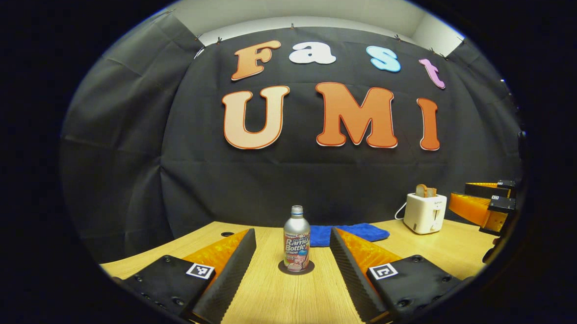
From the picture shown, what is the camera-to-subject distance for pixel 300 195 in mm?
573

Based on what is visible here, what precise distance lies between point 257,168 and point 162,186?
1.605ft

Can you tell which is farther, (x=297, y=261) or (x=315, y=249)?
(x=315, y=249)

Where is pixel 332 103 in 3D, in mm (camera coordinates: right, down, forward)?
(168, -257, 551)

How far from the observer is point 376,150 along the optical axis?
1.836ft

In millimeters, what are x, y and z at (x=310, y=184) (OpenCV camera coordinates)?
(83, 95, 571)

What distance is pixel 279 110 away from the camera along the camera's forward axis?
1.834 feet

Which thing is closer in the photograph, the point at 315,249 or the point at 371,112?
the point at 315,249

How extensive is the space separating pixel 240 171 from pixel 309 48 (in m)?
0.71

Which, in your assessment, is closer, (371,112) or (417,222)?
(417,222)

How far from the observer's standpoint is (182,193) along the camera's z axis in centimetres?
56.8

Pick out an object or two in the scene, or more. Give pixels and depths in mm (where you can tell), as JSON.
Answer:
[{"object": "dark coaster", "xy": [310, 267], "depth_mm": 289}, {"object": "silver water bottle", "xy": [297, 240]}]

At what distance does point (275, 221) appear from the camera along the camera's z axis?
582 millimetres

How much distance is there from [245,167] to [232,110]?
264 millimetres

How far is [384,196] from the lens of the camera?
578 mm

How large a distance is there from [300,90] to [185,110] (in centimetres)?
52.0

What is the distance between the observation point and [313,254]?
361mm

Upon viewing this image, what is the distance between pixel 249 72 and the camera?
55.9 centimetres
